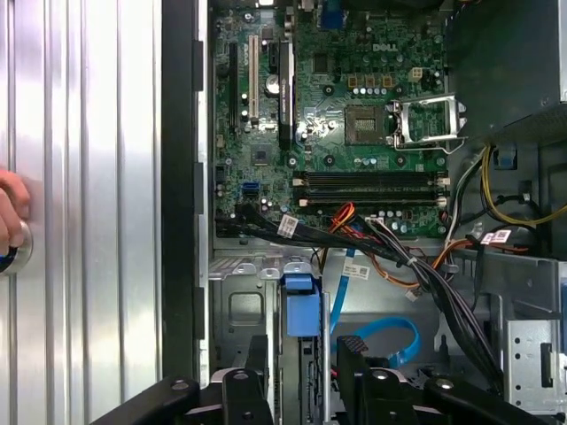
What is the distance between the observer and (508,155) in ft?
1.248

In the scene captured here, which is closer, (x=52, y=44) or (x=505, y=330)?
(x=505, y=330)

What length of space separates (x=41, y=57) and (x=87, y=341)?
0.317m

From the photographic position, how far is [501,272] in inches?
11.02

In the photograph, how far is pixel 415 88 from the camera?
0.372 meters

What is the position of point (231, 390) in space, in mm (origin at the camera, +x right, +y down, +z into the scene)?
(-15, 52, 105)

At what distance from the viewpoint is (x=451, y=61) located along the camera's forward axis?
1.226ft

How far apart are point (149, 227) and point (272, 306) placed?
8.39 inches

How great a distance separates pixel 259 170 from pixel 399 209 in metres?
0.152

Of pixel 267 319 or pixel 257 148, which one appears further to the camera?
pixel 257 148

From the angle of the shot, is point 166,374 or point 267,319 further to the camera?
point 267,319

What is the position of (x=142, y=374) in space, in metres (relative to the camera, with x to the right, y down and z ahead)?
(-0.152, 0.173, 0.381)

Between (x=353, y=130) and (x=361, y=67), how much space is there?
6.9cm

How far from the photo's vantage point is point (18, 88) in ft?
1.255

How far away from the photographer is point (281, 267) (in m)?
0.239

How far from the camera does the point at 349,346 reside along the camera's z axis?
0.449 ft

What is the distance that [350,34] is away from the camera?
0.373m

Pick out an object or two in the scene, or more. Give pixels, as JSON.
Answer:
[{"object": "looped blue cable", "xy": [390, 340]}]
